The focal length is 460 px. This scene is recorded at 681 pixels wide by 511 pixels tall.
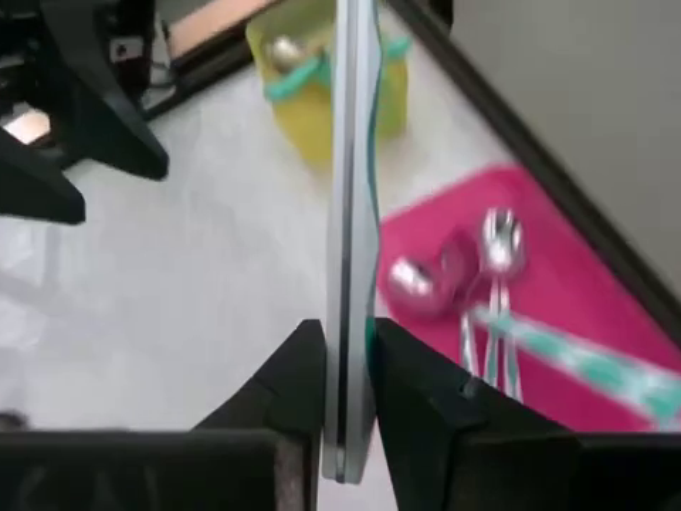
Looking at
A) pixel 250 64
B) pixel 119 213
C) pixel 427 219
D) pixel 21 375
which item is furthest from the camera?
pixel 250 64

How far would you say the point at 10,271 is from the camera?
0.53m

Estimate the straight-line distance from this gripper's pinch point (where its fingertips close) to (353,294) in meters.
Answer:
0.02

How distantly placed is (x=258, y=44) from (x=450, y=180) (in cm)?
26.2

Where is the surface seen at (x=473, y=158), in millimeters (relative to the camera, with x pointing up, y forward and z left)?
(88, 427, -118)

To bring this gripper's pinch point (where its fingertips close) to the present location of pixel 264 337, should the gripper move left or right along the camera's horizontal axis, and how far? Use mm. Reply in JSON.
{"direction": "left", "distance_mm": 68}

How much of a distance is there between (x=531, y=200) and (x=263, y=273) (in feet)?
0.77

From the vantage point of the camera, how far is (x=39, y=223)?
1.840ft

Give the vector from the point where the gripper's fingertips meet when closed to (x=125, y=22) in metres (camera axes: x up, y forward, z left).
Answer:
(0.131, 0.100, 0.103)

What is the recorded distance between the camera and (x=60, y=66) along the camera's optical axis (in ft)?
0.53

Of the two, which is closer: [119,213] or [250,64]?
[119,213]

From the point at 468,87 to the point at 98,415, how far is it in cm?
46.8

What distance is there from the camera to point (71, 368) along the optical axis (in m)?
0.44

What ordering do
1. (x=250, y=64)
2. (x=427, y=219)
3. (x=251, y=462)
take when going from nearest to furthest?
(x=251, y=462), (x=427, y=219), (x=250, y=64)

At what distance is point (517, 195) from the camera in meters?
0.34

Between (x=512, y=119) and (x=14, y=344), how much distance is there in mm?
561

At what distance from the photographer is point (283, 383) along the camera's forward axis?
7.1 cm

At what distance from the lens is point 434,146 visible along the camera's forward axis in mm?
445

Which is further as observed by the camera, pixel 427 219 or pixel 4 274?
pixel 4 274

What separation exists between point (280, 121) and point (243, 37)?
0.25 metres

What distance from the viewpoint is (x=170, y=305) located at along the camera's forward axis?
1.451 feet

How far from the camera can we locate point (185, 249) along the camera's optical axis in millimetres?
471

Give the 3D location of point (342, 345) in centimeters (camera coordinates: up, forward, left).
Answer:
(-1.7, 8.8, 0.0)

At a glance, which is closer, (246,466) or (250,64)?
(246,466)

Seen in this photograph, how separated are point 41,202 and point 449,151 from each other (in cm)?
37.0

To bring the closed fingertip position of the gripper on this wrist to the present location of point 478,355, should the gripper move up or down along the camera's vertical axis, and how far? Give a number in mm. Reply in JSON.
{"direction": "down", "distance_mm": 48}

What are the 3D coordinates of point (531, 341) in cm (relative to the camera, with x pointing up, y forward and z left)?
(-5.2, 28.8, -11.5)
